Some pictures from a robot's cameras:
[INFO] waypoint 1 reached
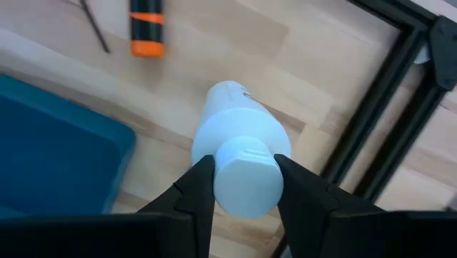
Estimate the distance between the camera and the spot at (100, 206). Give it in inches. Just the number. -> 12.0
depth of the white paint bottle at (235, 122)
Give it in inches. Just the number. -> 4.4
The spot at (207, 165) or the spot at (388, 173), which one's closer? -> spot at (207, 165)
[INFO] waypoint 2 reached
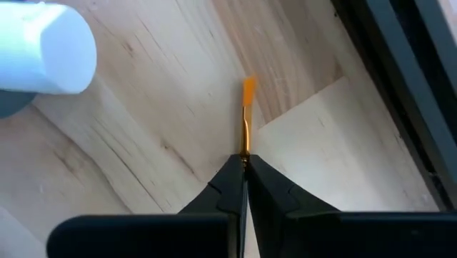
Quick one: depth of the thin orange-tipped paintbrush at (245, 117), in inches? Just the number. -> 4.1
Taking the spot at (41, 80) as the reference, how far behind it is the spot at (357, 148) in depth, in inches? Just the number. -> 1.4
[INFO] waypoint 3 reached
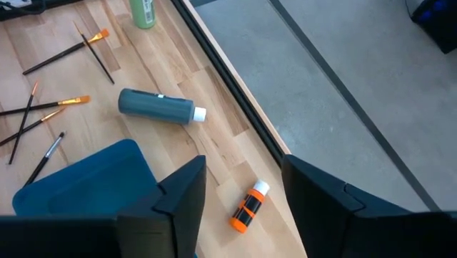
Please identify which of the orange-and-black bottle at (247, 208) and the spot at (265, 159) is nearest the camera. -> orange-and-black bottle at (247, 208)
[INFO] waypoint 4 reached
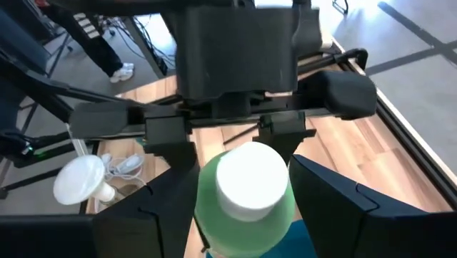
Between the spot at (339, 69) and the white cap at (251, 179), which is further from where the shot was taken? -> spot at (339, 69)
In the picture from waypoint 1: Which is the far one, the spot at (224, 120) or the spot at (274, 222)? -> spot at (274, 222)
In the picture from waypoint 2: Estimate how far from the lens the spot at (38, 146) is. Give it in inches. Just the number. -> 4.4
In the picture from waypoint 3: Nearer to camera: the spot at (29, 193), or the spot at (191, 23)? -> spot at (29, 193)
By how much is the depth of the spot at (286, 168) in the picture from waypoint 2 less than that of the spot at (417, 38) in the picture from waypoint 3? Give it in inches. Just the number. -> 76.5
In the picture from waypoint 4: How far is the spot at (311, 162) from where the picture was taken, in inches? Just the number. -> 3.8
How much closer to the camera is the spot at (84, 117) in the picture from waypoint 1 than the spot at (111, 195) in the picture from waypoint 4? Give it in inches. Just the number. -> 9.5
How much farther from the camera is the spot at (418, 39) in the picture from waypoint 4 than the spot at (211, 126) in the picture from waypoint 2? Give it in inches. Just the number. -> 62.9
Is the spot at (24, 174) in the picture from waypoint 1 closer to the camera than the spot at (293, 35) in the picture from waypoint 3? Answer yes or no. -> Yes
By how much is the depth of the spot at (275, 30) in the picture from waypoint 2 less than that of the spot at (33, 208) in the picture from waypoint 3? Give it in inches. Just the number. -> 10.6
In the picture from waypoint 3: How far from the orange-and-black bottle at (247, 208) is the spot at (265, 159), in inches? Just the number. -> 4.4
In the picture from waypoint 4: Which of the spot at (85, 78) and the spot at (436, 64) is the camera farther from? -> spot at (85, 78)
